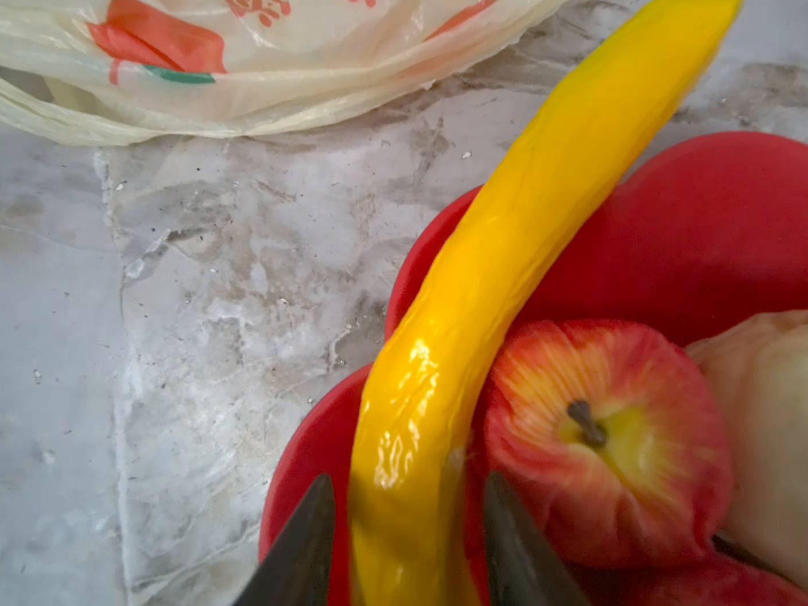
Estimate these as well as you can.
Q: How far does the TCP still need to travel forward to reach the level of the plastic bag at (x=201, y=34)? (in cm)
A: 8.0 centimeters.
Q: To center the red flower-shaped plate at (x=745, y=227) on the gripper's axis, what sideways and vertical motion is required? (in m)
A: 0.114 meters right, 0.042 meters up.
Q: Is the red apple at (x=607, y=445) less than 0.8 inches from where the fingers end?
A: No.
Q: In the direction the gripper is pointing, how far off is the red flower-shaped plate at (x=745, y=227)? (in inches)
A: 2.5 inches.
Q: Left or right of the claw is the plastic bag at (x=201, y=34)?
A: Left.
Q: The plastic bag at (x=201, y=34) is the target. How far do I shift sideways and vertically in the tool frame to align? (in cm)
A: 6.9 centimeters left, 9.7 centimeters up.
